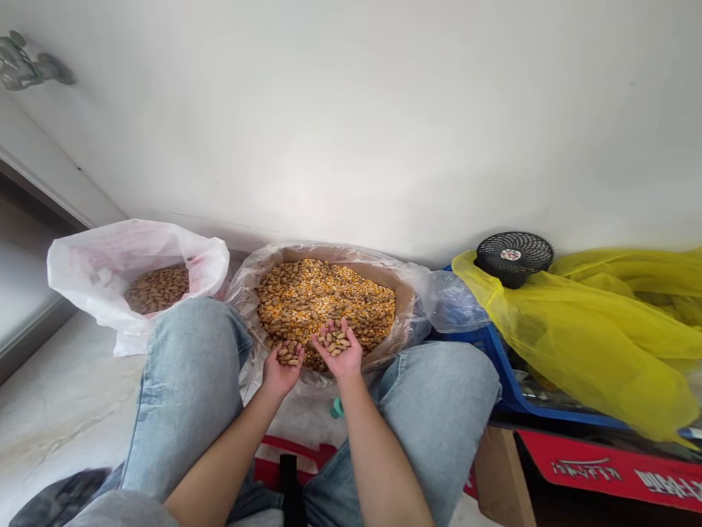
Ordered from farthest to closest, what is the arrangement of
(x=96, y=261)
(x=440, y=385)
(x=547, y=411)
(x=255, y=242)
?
1. (x=255, y=242)
2. (x=96, y=261)
3. (x=547, y=411)
4. (x=440, y=385)

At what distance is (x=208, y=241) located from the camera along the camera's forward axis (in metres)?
0.615

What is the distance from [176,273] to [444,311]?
860 mm

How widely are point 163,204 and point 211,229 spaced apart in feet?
0.514

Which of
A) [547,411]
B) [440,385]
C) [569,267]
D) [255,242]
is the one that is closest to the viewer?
[440,385]

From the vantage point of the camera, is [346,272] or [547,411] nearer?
[547,411]

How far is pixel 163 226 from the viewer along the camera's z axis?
1.795ft

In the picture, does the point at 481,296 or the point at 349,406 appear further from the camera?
the point at 481,296

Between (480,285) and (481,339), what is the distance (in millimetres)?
154

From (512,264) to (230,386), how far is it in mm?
693

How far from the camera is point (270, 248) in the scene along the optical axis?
0.651m

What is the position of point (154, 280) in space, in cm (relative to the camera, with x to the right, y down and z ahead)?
(-67.7, 8.0, 69.9)

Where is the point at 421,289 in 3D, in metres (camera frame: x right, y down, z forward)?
(0.177, 0.089, 0.641)

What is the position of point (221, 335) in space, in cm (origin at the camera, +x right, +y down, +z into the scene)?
(-19.7, 14.6, 32.5)

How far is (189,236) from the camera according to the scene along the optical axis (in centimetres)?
58.3

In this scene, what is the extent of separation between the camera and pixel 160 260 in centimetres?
68.1

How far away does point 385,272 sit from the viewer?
73.3 cm

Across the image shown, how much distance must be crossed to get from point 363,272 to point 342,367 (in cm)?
43.2

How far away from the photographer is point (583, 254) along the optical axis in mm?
673

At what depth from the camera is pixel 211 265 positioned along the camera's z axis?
59.0cm

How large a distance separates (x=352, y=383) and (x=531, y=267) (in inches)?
21.23

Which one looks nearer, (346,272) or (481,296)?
(481,296)

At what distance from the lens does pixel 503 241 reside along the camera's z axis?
0.640 metres
